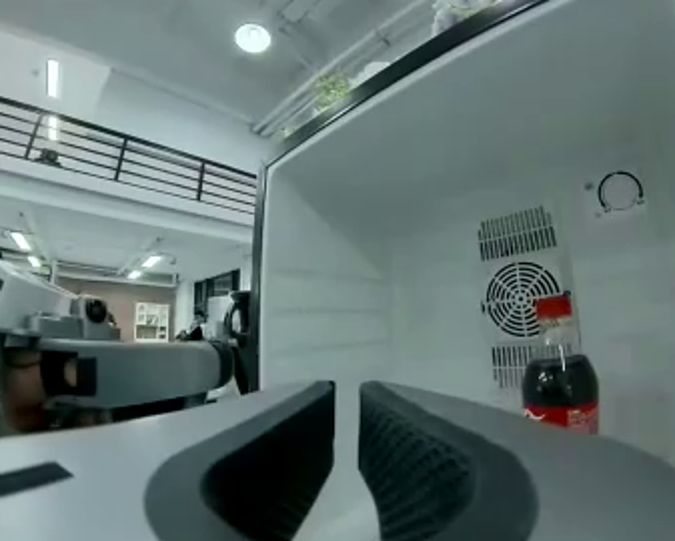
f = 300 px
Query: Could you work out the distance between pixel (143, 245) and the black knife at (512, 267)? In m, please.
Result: no black knife in this image
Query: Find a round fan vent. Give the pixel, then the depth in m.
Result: (517, 299), 0.31 meters
